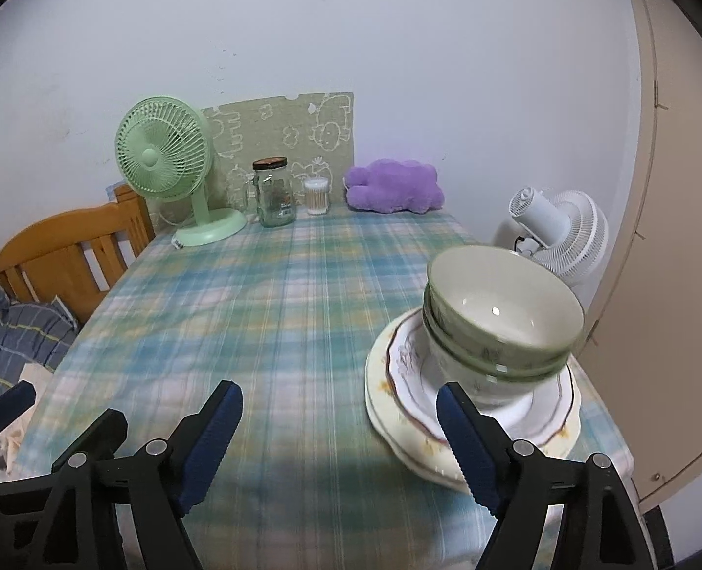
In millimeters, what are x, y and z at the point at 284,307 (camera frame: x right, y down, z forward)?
(-86, 29, 388)

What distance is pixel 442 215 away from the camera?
66.6 cm

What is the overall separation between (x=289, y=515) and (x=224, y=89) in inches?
30.38

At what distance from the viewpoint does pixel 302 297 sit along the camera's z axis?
1.332 feet

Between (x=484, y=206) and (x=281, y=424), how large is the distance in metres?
0.786

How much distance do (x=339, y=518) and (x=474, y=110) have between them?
0.839 meters

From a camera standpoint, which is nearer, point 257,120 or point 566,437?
point 566,437

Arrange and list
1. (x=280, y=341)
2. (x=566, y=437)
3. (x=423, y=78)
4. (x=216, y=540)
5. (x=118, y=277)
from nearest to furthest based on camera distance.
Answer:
(x=216, y=540)
(x=566, y=437)
(x=280, y=341)
(x=423, y=78)
(x=118, y=277)

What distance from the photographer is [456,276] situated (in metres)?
0.227

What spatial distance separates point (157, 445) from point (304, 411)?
0.206m

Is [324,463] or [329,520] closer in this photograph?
[329,520]

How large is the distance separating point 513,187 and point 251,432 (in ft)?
2.881

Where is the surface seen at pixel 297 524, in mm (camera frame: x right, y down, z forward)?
(-38, 175, 168)

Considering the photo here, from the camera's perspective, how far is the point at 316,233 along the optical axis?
58.2 centimetres

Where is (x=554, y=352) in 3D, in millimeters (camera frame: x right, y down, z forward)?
(121, 37, 145)

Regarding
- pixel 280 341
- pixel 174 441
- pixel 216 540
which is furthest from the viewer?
pixel 280 341

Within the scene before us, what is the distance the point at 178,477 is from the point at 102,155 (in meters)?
0.893

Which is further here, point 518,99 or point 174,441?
point 518,99

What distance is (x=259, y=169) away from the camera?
54.8 centimetres

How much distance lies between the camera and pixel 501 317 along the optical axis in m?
0.228

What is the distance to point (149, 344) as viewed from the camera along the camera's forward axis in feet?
1.061

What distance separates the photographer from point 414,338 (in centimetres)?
27.5

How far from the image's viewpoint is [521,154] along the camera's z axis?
2.310ft
